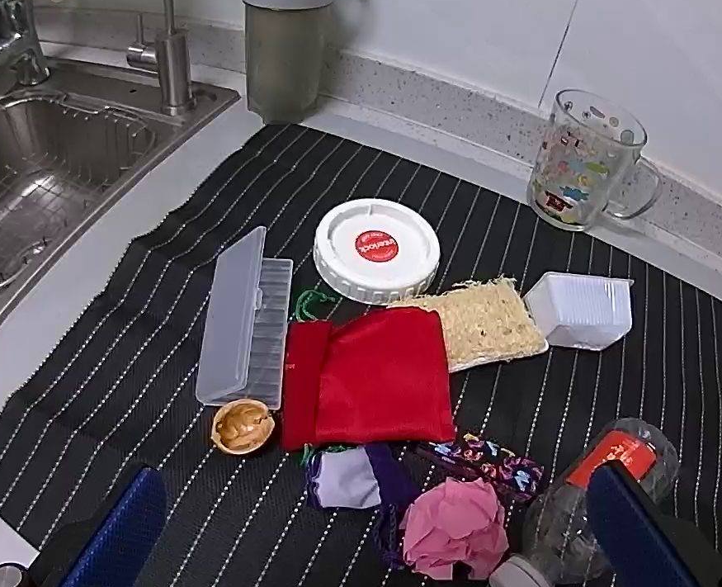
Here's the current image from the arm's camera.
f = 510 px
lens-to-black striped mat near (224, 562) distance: 240 millimeters.
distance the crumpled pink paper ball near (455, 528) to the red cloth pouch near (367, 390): 93 millimeters.
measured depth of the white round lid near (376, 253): 383 millimeters.
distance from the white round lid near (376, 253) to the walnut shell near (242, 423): 167 millimeters.
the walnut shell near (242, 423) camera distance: 281 millimeters.
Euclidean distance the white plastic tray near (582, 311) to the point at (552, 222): 139 millimeters.
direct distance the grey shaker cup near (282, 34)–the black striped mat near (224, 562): 425 millimeters.
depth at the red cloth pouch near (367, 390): 284 millimeters.
